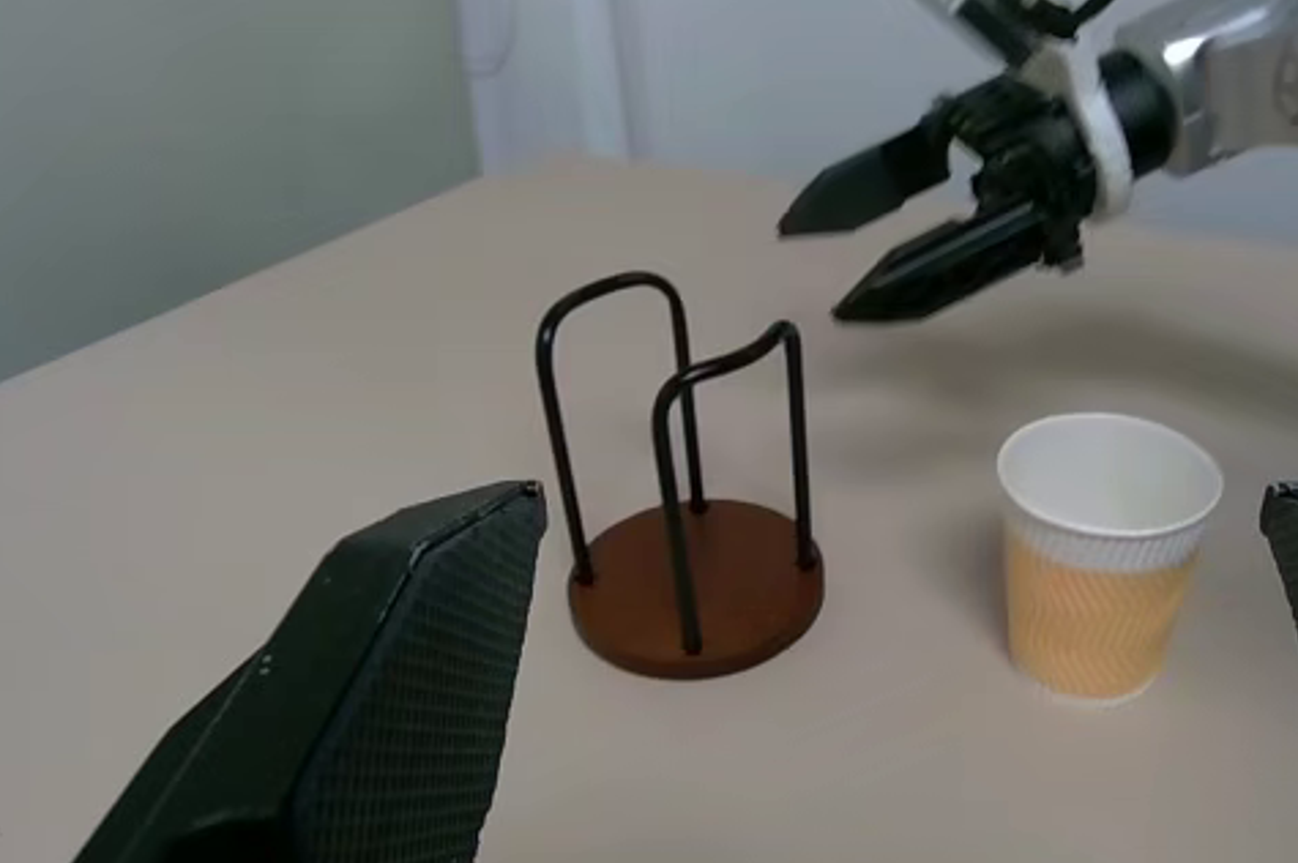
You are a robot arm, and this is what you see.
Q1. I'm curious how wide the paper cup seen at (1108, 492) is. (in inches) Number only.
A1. 2.4

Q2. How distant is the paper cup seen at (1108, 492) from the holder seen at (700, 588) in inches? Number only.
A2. 6.0

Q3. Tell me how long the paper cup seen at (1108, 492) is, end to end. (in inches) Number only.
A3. 3.7

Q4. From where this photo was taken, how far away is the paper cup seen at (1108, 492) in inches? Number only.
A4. 14.7

